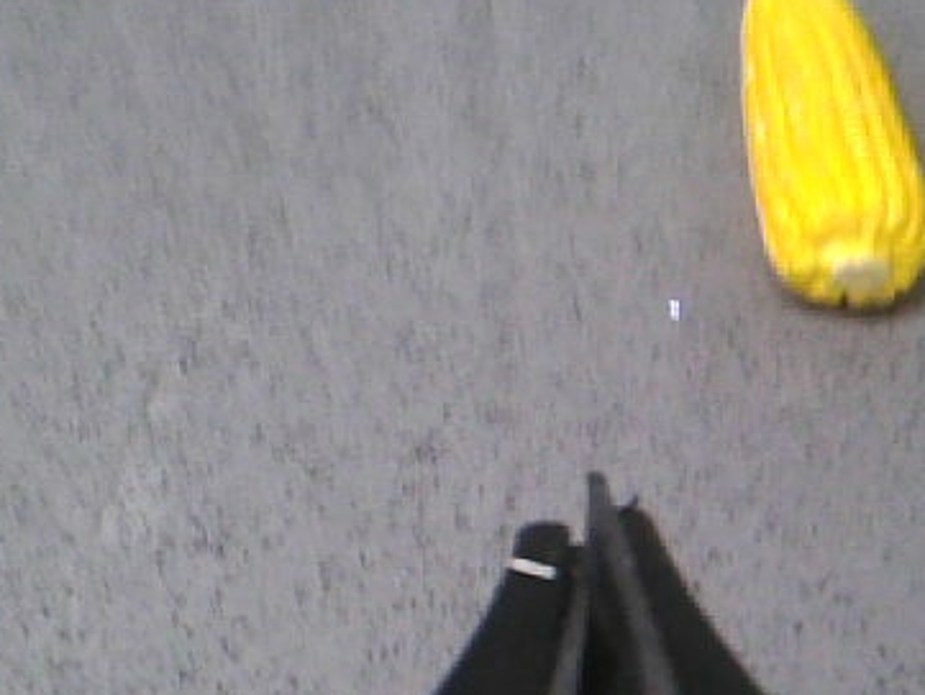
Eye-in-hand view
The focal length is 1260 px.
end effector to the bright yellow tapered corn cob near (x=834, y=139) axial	28.0 cm
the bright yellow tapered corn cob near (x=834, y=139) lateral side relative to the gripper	right
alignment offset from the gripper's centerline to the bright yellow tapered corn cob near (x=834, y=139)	7.6 cm right / 2.8 cm down
